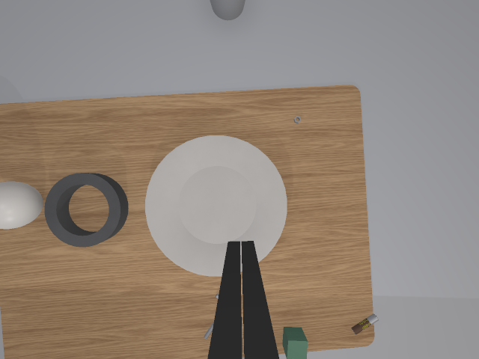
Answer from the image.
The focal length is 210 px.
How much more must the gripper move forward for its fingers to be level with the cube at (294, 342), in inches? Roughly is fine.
Estimated 4 inches.
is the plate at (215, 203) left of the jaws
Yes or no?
yes
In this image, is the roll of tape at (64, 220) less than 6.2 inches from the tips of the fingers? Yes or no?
no
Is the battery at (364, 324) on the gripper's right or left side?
Looks like right.
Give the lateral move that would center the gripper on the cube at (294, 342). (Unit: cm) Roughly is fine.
8 centimeters right to line up with the cube at (294, 342).
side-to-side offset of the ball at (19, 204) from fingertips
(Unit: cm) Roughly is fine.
Probably 29 centimeters left.
